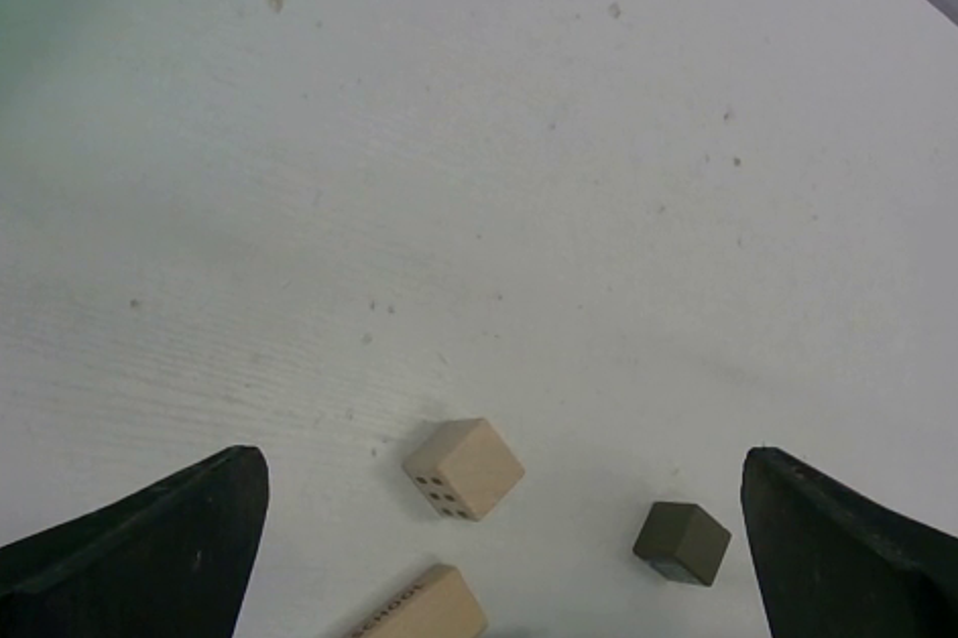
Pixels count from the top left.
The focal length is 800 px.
[request] To list the long tan block @ (430, 620) ahead of the dark grey cube @ (682, 539) when naming things across the image from one edge to the other, which edge, left or right, do you begin at?
[reply] Left
[request] If the tan cube @ (466, 468) slid into the dark grey cube @ (682, 539), which way would the dark grey cube @ (682, 539) get knocked from the camera's view, right or left?
[reply] Right
